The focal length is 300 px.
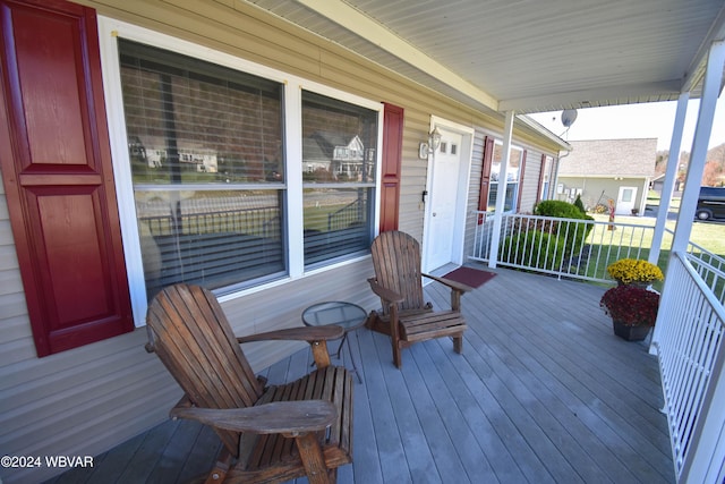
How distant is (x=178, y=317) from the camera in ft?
4.66

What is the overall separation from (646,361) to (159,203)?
12.6 ft

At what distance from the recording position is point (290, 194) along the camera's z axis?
7.51 feet

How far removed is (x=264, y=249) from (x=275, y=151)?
0.73 m

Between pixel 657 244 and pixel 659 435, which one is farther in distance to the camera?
pixel 657 244

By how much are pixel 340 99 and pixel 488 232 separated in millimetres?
4560

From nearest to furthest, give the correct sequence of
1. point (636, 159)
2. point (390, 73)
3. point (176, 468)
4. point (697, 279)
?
point (176, 468)
point (697, 279)
point (390, 73)
point (636, 159)

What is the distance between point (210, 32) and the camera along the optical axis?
5.68ft

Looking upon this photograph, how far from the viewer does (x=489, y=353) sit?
8.66 feet

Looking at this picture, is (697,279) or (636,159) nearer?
(697,279)

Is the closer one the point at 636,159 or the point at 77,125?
the point at 77,125

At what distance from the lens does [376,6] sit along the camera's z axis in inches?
78.5

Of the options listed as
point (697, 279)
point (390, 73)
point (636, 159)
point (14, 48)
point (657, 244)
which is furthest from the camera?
point (636, 159)

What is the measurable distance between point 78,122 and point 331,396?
1.70 m

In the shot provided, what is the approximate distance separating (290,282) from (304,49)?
5.75 ft

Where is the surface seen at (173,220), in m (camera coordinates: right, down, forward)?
(-1.11, -0.13, 1.79)

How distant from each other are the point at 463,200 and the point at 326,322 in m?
3.50

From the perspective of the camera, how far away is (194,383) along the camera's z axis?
1.29m

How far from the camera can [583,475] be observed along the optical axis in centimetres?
155

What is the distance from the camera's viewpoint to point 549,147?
934 cm

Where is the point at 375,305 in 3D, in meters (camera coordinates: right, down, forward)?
(0.15, 0.72, 3.48)

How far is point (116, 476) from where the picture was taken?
151 cm

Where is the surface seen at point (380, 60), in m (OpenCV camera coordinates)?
(0.16, -1.60, 2.70)
